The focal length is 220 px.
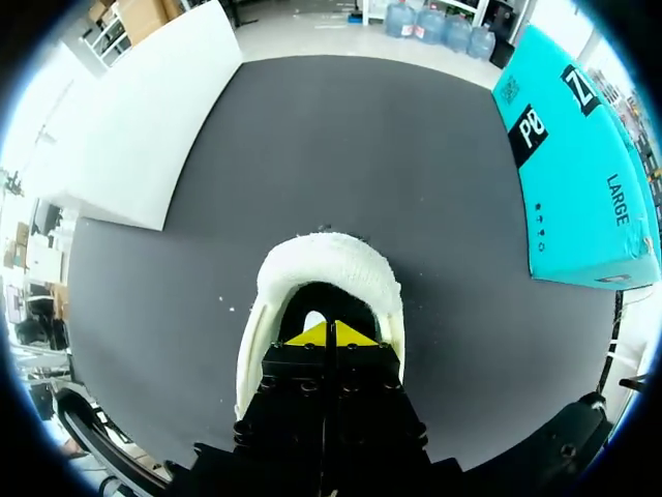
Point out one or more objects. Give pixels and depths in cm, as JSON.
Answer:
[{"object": "padded heel collar", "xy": [329, 260], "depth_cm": 8.4}]

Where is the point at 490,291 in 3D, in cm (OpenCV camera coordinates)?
(14.7, 4.4, 16.0)

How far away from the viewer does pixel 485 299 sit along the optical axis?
0.159m

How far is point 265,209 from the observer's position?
19.0cm

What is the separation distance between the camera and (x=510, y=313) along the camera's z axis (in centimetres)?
15.3

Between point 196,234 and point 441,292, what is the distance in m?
0.235

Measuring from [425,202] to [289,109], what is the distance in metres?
0.182

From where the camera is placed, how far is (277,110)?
0.218 m

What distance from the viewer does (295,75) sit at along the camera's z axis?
0.233 metres

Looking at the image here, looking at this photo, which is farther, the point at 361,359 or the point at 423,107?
the point at 423,107

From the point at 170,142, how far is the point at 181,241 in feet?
0.371

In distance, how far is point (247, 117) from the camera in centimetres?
21.9

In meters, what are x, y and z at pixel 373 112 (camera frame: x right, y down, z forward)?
(0.047, -0.145, 0.209)

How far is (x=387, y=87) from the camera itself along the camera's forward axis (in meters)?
0.218

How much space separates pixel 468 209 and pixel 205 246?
0.835 feet

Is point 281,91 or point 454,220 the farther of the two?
point 281,91

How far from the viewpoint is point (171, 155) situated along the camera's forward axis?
0.183 meters

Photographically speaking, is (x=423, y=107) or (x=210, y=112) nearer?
(x=423, y=107)
